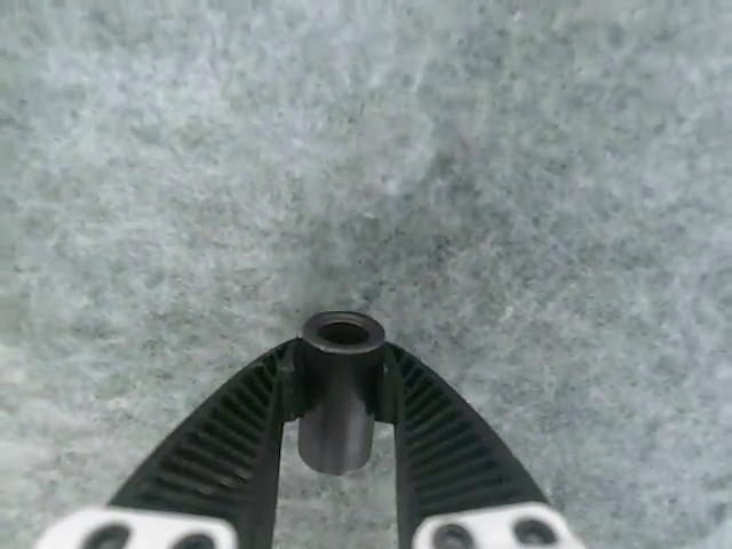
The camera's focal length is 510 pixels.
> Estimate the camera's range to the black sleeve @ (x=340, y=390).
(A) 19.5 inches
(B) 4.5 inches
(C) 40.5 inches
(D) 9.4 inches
B
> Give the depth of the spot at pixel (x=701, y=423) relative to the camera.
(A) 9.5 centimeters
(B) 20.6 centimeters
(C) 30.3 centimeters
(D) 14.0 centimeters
D
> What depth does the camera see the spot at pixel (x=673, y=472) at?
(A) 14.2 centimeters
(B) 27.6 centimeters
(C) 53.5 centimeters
A
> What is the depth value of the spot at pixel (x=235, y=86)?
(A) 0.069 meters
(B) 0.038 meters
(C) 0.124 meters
C
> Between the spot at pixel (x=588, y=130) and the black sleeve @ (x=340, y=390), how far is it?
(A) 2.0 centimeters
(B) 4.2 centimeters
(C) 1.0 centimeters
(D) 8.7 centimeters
D
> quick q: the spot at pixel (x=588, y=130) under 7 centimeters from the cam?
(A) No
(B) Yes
A
